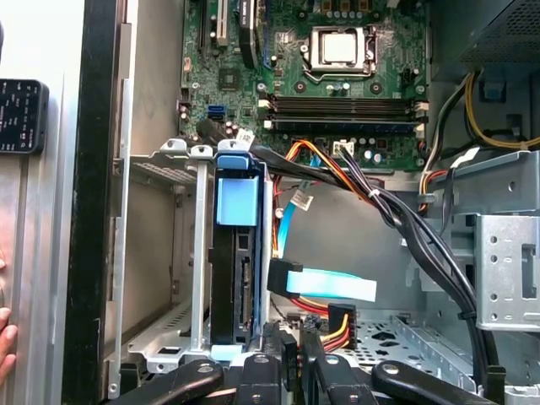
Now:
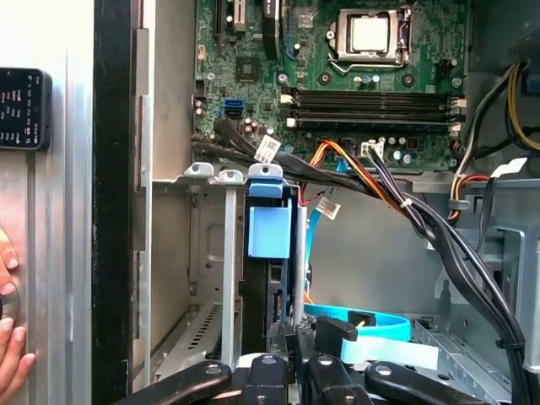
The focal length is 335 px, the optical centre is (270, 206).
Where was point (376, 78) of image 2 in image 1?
[347, 86]
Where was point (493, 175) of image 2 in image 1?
[452, 166]
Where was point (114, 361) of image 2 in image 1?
[86, 319]
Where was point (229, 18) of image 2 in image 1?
[212, 34]
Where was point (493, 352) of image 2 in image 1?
[463, 339]
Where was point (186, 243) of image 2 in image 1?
[169, 240]
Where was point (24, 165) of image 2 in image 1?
[18, 169]
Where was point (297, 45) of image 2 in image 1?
[274, 57]
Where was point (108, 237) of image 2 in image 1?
[87, 201]
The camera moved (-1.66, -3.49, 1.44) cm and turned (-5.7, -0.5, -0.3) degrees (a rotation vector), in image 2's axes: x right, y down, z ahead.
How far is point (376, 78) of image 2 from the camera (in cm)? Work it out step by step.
In image 1: (347, 86)
Lens distortion: small
With the camera's turn undone = (347, 86) rotated by (5.7, 0.5, 0.3) degrees = (354, 47)
Disparity in y = 47 - 78 = -31 px
Pixels from centre = 47 - 206 = -159 px
Depth = (focal length * move down - pixels from centre * move ahead) / disparity = (335 * (-3.49) - (-159) * 1.44) / (-31) = (-1169.15 - (-228.96)) / (-31) = -940.19 / (-31) = 30.3 cm
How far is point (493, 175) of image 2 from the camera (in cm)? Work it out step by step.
In image 1: (452, 166)
Lens distortion: small
With the camera's turn undone = (452, 166) rotated by (5.7, 0.5, 0.3) degrees = (459, 132)
Disparity in y = 132 - 175 = -43 px
Pixels from centre = 132 - 206 = -74 px
Depth = (focal length * move down - pixels from centre * move ahead) / disparity = (335 * (-3.49) - (-74) * 1.44) / (-43) = (-1169.15 - (-106.56)) / (-43) = -1062.59 / (-43) = 24.7 cm
